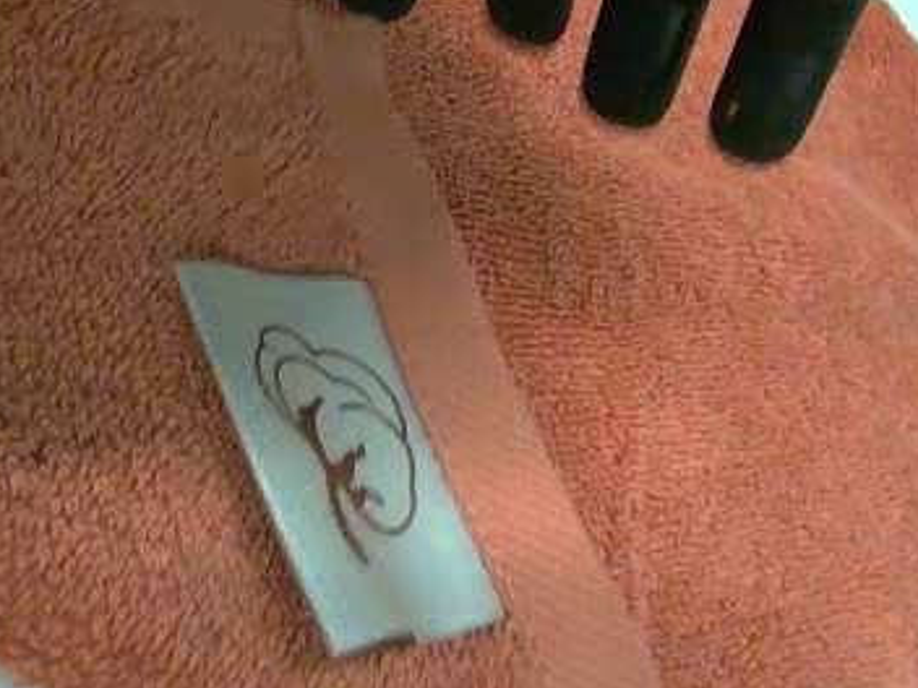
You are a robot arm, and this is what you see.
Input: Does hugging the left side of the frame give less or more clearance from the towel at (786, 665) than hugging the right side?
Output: more
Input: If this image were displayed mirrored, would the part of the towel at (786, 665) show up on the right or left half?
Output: left
